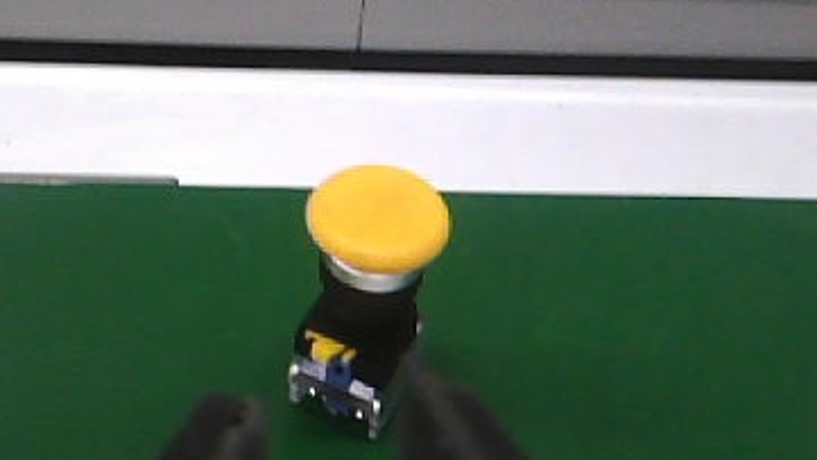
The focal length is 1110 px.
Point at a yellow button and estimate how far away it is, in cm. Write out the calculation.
Position in the image: (374, 216)
Edge pixels: (306, 219), (449, 219)
Span in pixels = 449 - 306 = 143 px
Physical span ~ 3.9 cm
Depth = focal length * physical span / span in pixels = 1110 * 3.9 / 143 = 30.3 cm
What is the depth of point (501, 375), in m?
0.350
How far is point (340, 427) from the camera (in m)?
0.331
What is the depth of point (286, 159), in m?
0.527
